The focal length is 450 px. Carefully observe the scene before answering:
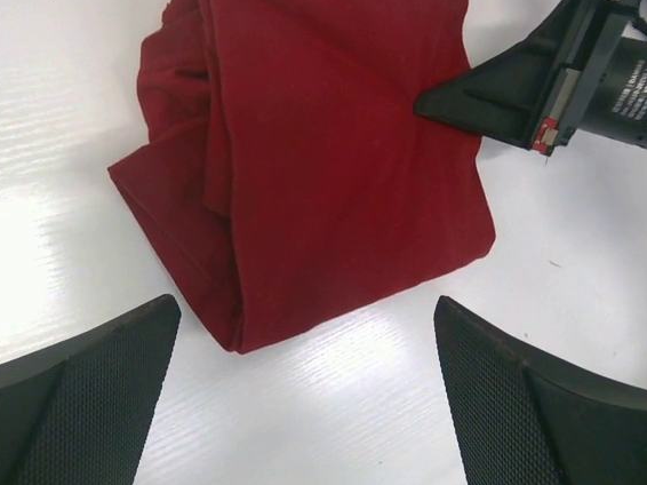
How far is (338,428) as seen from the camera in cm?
32.1

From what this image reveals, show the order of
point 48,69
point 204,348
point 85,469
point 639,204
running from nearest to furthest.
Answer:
point 85,469, point 48,69, point 204,348, point 639,204

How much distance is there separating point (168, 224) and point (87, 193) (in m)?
0.047

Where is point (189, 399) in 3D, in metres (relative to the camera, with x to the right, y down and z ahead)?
(-0.083, 0.097, 0.273)

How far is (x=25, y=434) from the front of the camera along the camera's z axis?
0.073 m

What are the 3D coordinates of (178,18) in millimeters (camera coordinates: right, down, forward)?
(-79, -122, 246)

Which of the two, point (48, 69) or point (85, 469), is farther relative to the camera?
point (48, 69)

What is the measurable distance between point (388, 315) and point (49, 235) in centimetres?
22.6

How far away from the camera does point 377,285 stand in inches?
11.62

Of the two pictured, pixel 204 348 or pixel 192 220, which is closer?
pixel 192 220

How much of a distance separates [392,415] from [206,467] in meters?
0.142

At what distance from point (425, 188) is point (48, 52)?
0.779 feet

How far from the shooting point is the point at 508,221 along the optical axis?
15.30 inches

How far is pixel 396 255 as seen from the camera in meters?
0.300

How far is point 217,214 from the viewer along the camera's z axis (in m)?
0.252

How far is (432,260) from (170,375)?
18.8 centimetres

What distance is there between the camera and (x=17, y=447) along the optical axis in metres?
0.071

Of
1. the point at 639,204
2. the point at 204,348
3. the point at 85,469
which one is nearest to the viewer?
the point at 85,469

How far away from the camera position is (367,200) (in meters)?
0.290

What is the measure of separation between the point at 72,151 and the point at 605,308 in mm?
489

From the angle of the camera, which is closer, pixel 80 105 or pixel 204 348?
pixel 80 105

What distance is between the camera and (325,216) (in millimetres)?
271

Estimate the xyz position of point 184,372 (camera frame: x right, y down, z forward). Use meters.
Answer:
(-0.085, 0.079, 0.271)
